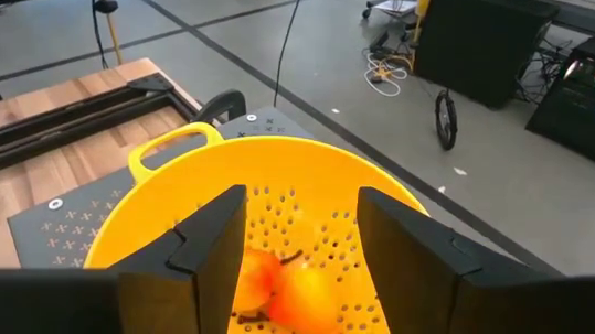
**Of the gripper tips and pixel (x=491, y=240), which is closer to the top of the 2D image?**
the gripper tips

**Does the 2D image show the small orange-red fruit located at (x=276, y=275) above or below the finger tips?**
below

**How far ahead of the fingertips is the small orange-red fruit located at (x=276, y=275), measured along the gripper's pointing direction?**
0.067 meters

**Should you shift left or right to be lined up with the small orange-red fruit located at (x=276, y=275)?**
left

